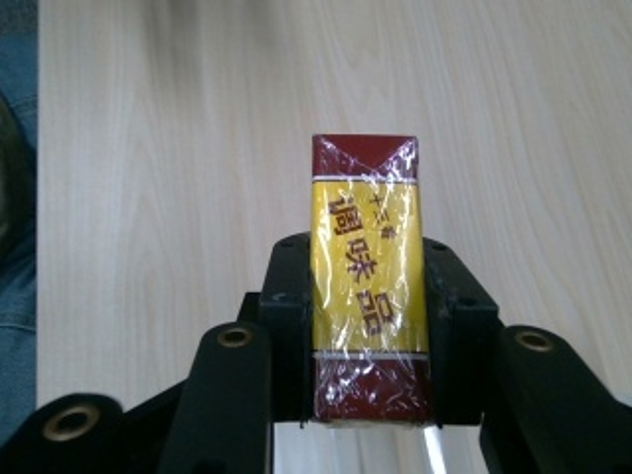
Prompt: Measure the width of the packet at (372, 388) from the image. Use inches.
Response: 0.8 in.

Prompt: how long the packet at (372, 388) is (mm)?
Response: 58 mm.

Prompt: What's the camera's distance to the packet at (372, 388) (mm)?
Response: 79 mm.

